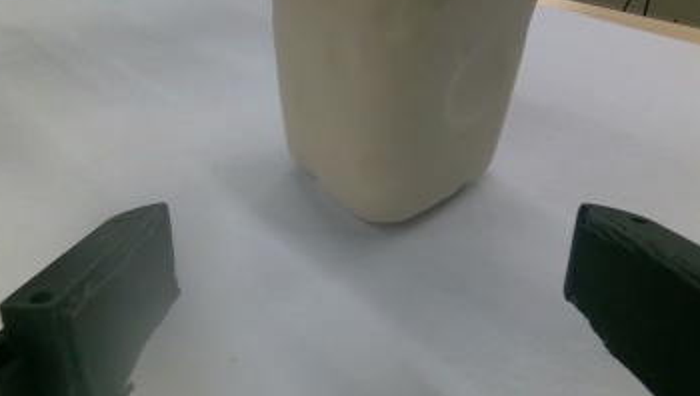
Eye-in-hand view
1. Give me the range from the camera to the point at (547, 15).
It's roughly 37.6 cm from the lens.
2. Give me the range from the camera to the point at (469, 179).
It's roughly 19.4 cm from the lens.
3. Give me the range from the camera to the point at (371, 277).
It's roughly 16.8 cm from the lens.
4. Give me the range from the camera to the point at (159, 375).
It's roughly 13.8 cm from the lens.
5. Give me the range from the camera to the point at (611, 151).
It's roughly 23.0 cm from the lens.
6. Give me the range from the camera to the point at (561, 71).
It's roughly 29.8 cm from the lens.
